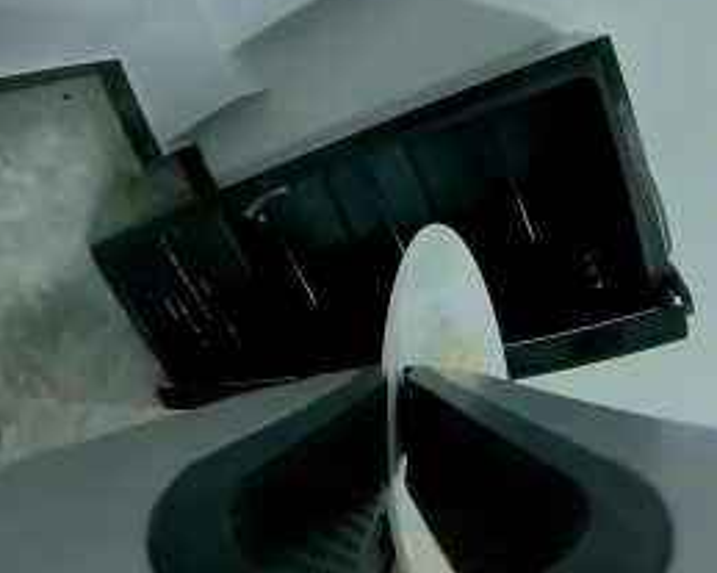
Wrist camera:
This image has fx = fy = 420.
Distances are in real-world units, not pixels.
The direct distance between pixel (x=103, y=355) and pixel (x=31, y=173) works out to 0.43 m.
The direct distance between pixel (x=214, y=267) and pixel (x=89, y=286) works out to 0.29 m.
The direct distance between pixel (x=186, y=244) and pixel (x=37, y=269) works out to 0.34 m.
Looking at pixel (x=186, y=244) and pixel (x=37, y=269), the camera sits closer to pixel (x=37, y=269).
Along the camera's viewing axis, pixel (x=214, y=267) is 0.99 m out.
Pixel (x=103, y=355) sits 0.89 m from the camera.
